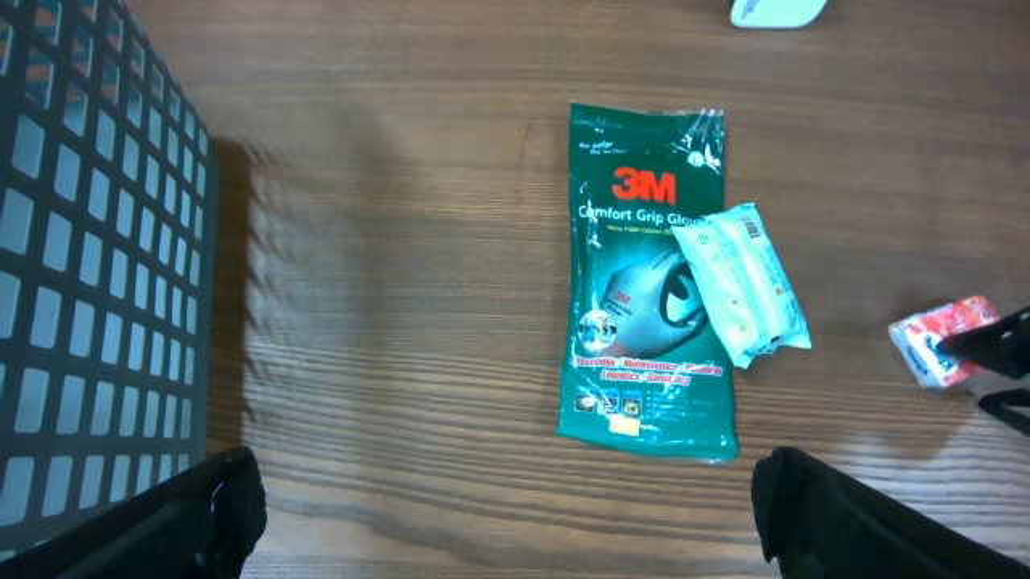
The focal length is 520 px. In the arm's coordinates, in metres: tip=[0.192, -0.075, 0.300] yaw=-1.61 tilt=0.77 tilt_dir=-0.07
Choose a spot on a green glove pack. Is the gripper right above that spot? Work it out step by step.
Green glove pack: pixel (646, 367)
Where the gripper would land: (500, 465)
Offset right in the image: about 0.109 m
Offset up in the image: about 0.072 m
Image right, in the arm's axes = (cos(yaw), sin(yaw)) = (cos(-1.61), sin(-1.61)) = (-0.039, -0.999)
Image up, in the arm's axes = (-sin(yaw), cos(yaw)) = (0.999, -0.039)
Move = offset right * image right + offset up * image up = 0.109 * (-0.039, -0.999) + 0.072 * (0.999, -0.039) = (0.068, -0.112) m
Target = tip + move = (0.192, -0.075) + (0.068, -0.112) = (0.260, -0.187) m
Distance to move = sqrt(0.068^2 + (-0.112)^2) = 0.131 m
Lined up (within 0.02 m)? 0.131 >= 0.02, so no
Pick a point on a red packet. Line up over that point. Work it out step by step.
Red packet: pixel (924, 328)
Where the gripper would land: (500, 465)
Offset right in the image: about 0.330 m
Offset up in the image: about 0.105 m
Image right, in the arm's axes = (cos(yaw), sin(yaw)) = (cos(-1.61), sin(-1.61)) = (-0.039, -0.999)
Image up, in the arm's axes = (-sin(yaw), cos(yaw)) = (0.999, -0.039)
Move = offset right * image right + offset up * image up = 0.330 * (-0.039, -0.999) + 0.105 * (0.999, -0.039) = (0.092, -0.334) m
Target = tip + move = (0.192, -0.075) + (0.092, -0.334) = (0.284, -0.409) m
Distance to move = sqrt(0.092^2 + (-0.334)^2) = 0.346 m
Lined up before moving (within 0.02 m)? 0.346 >= 0.02, so no
